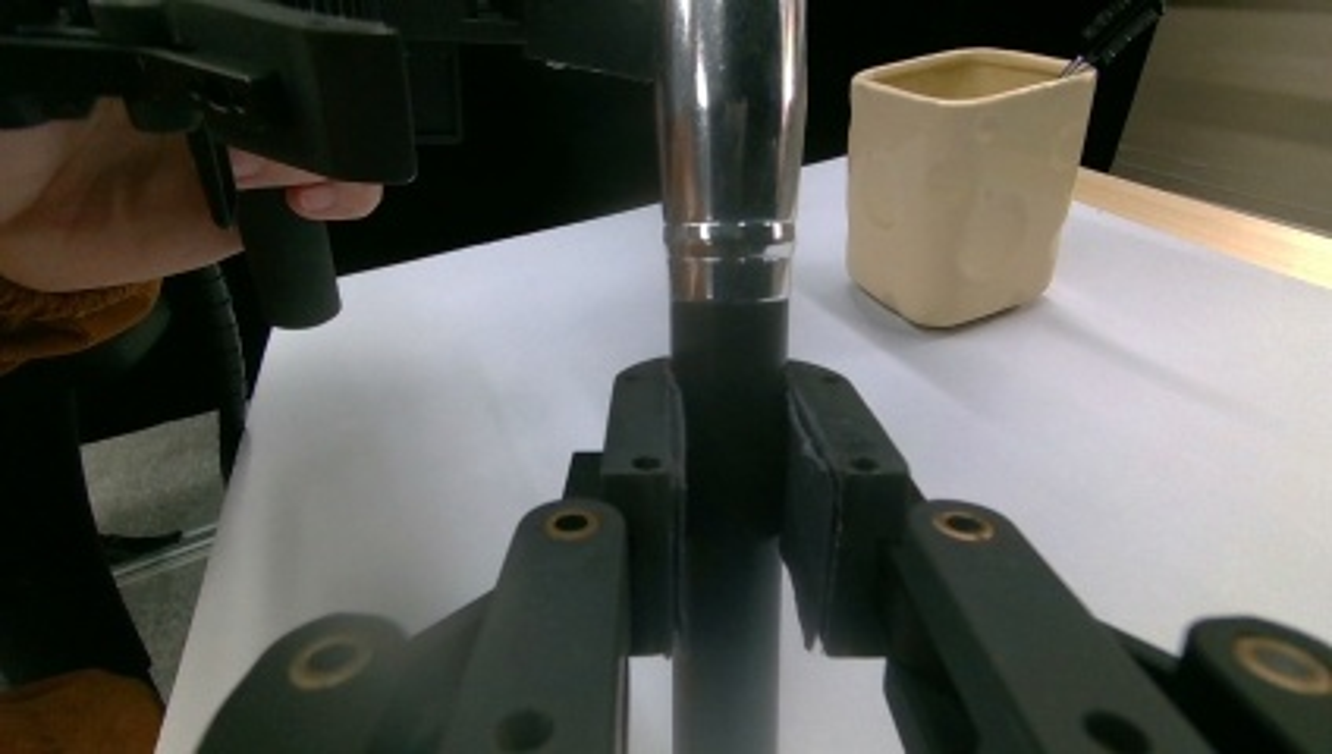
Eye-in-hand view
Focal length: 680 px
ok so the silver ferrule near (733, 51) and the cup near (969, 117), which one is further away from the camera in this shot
cup
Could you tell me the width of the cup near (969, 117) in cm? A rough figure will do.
9
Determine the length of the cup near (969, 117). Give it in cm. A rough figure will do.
14
